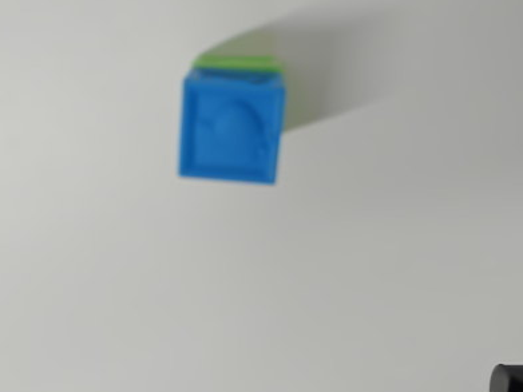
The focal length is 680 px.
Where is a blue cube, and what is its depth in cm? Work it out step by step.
Pixel: (233, 110)
Edges: (182, 122), (280, 128)
Size in pixels = √((280 − 182)² + (128 − 122)²) = 98 px
Physical size ≈ 5.3 cm
Distance from the camera = focal length × physical size / size in pixels = 680 × 5.3 / 98 = 36.8 cm
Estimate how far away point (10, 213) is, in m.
0.49
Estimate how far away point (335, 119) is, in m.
0.46
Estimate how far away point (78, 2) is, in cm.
44.3
